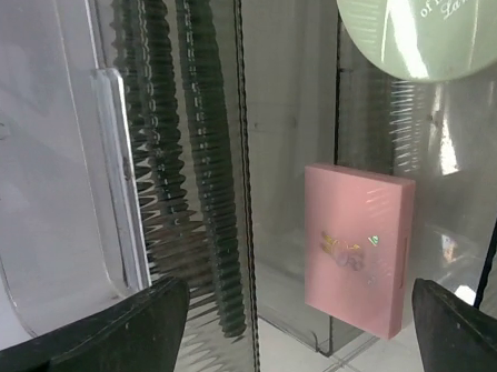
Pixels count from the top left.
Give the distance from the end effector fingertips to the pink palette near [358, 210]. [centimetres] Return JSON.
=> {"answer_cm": 5.4}
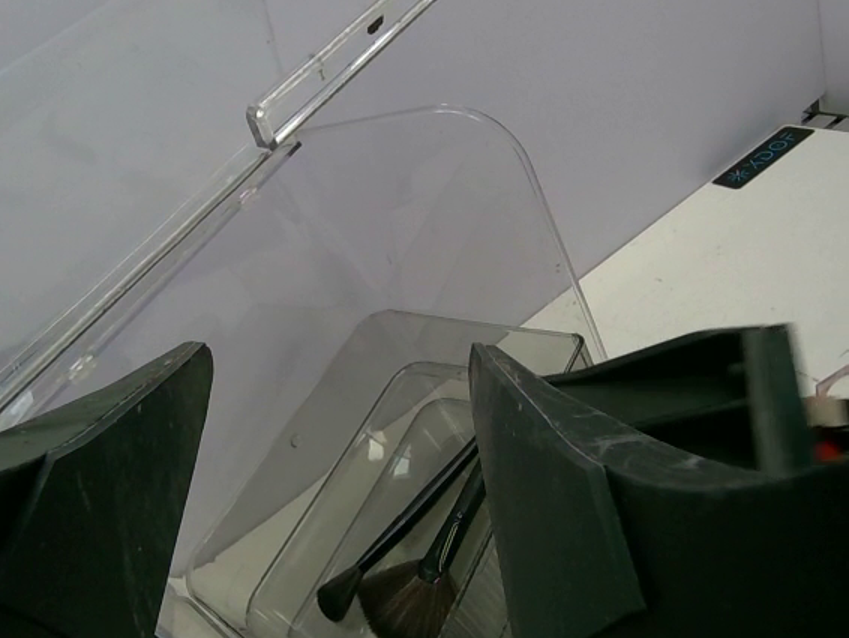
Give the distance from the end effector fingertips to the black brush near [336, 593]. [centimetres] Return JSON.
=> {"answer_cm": 25.7}
